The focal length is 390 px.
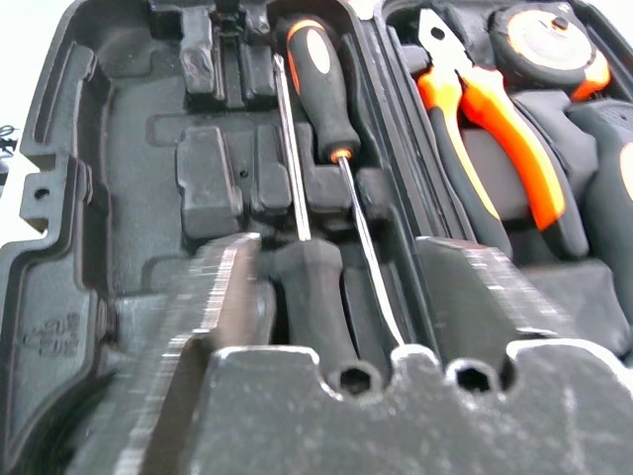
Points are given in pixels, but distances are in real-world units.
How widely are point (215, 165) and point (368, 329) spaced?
8.4 cm

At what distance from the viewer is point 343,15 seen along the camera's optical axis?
0.20 m

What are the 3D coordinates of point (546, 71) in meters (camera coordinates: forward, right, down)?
(0.194, 0.115, -0.080)

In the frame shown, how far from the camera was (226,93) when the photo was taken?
0.19 metres

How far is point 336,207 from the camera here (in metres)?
0.15

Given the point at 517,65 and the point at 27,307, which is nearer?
the point at 27,307

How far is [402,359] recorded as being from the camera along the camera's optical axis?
0.194 feet

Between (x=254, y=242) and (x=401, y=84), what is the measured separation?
110 mm

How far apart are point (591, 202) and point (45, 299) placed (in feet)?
0.69

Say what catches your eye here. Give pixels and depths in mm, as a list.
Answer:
- black screwdriver handle [314, 298]: 132 mm

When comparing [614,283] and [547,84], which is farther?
[547,84]

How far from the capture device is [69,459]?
0.365 feet

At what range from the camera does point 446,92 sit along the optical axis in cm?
18.1

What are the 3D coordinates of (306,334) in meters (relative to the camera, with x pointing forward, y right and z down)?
(0.127, -0.002, 0.033)

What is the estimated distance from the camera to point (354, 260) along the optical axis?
150mm

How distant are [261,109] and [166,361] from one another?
0.15 metres

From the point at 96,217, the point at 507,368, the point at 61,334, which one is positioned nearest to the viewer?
the point at 507,368

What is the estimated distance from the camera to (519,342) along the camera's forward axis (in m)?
0.06
